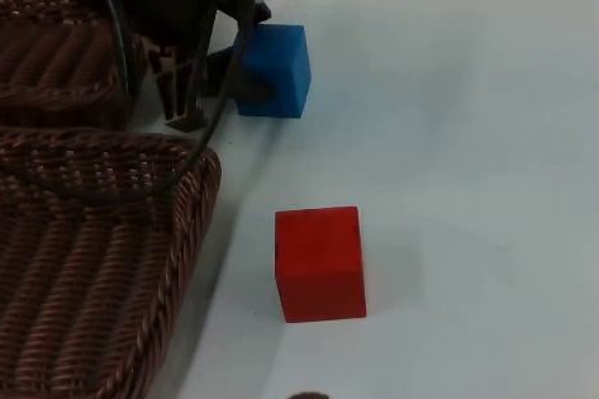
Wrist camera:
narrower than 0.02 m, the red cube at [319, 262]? No
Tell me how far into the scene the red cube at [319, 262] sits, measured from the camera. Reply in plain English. The red cube at [319, 262] sits about 0.433 m away.
